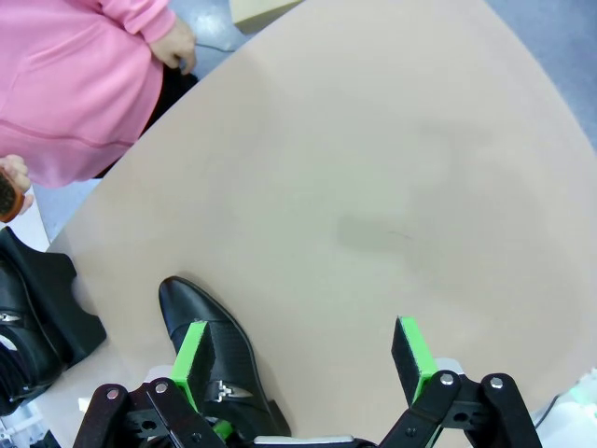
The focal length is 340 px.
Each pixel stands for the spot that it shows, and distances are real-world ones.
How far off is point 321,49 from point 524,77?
24.6cm

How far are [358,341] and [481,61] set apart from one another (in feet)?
1.163

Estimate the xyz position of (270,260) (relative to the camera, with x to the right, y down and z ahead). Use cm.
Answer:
(-3.2, 3.5, 39.5)

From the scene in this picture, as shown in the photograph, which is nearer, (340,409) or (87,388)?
(340,409)

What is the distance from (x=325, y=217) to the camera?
1.229 ft

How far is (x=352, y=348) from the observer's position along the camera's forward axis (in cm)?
37.3

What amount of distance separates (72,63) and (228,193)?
29.7 cm

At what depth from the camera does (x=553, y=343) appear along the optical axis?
0.999 feet

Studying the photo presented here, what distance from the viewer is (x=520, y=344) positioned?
0.318 m

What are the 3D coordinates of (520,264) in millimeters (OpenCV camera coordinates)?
(243, 37, 316)

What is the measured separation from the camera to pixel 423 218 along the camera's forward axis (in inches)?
13.59

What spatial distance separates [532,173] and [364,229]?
0.203 m

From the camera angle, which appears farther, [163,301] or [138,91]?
[138,91]

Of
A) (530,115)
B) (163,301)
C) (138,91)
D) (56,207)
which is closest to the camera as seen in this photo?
(530,115)

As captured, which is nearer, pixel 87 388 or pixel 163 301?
pixel 163 301

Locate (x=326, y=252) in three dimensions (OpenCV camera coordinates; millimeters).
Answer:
(30, 24, 376)

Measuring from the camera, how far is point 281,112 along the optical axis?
382 millimetres

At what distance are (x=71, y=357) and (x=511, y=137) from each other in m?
0.680

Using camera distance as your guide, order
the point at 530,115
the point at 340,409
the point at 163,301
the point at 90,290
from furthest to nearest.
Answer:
the point at 90,290 → the point at 163,301 → the point at 340,409 → the point at 530,115

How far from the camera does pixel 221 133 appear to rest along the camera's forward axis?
40.4 centimetres

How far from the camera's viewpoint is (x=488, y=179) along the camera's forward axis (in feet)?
1.059

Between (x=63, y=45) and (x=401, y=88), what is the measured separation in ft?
1.441

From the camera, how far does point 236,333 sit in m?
0.393
